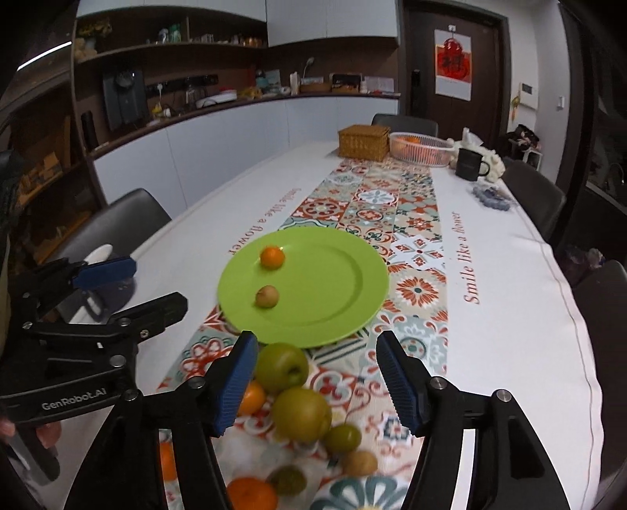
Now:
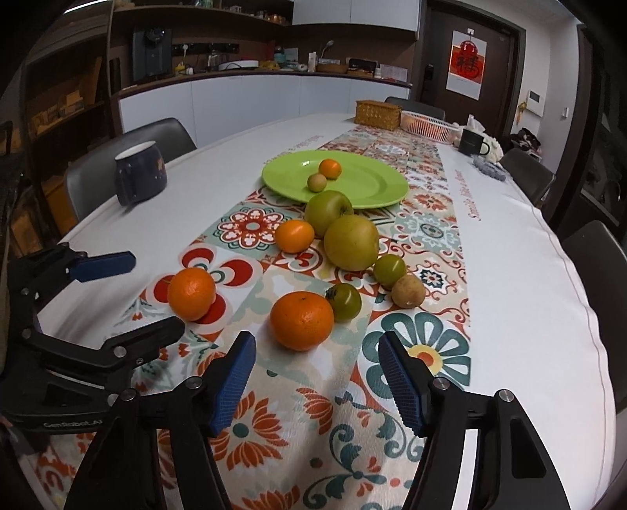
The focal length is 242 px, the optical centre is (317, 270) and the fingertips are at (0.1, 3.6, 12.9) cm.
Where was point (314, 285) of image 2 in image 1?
[269, 451]
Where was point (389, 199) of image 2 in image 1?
[361, 318]
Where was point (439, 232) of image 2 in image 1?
[421, 348]
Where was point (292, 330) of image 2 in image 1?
out of view
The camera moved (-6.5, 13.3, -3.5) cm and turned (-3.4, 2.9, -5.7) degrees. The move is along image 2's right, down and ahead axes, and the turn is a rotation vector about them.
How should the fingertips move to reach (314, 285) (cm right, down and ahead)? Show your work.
Same point in image 1: (269, 451)
Lens distortion: too large to triangulate
Depth: about 21.0 cm
Right of the camera = (x - centre x) * depth / focal length = (314 - 317) * 21.0 / 242 = -0.3 cm
Down from the camera = (y - centre y) * depth / focal length = (285 - 270) * 21.0 / 242 = 1.3 cm
Offset = (right, down, depth) - fingertips = (-0.3, 1.3, 21.0) - (0.1, 3.6, 12.9) = (-0.4, -2.3, 8.1) cm
Between the fingers? no
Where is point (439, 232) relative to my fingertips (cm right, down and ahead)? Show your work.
Same point in image 1: (421, 348)
Lens distortion: too large to triangulate
Depth: about 28.7 cm
Right of the camera: about 16.0 cm
Down from the camera: about -5.0 cm
Offset = (right, down, depth) - fingertips = (16.0, -5.0, 28.7) - (0.1, 3.6, 12.9) = (15.9, -8.6, 15.8) cm
Between the fingers? no
